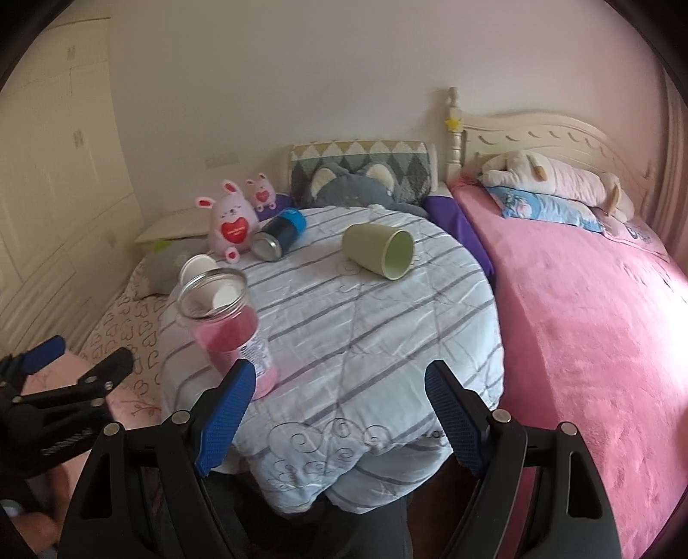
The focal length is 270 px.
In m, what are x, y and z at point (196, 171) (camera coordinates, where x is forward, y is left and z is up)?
(1.439, 0.943, 0.820)

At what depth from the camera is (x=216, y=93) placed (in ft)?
3.557

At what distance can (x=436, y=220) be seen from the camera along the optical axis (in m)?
0.881

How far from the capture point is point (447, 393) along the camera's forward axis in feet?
0.305

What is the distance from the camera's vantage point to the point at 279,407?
0.844 ft

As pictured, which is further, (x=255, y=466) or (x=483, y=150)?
(x=483, y=150)

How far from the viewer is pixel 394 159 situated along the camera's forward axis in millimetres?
1084

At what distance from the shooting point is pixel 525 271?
626mm

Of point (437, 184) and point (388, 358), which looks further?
point (437, 184)

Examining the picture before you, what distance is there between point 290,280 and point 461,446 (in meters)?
0.380

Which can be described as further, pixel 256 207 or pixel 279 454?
pixel 256 207

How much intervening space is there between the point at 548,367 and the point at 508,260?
0.374 meters

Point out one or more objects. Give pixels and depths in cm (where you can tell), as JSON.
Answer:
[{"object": "blue-capped metal bottle", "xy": [280, 232], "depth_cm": 45.8}, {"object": "pink plush rabbit", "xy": [230, 224], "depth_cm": 47.3}, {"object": "pink bed", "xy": [581, 301]}, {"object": "green cup", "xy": [381, 250], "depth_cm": 36.8}, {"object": "grey pillow", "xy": [357, 185], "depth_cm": 103.4}]

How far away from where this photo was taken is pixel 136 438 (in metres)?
0.061

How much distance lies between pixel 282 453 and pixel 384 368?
14.4cm

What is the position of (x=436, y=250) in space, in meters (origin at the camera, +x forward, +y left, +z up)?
(0.461, -0.180, 0.082)

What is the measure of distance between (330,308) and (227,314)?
0.609ft

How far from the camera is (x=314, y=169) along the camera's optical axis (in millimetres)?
1147
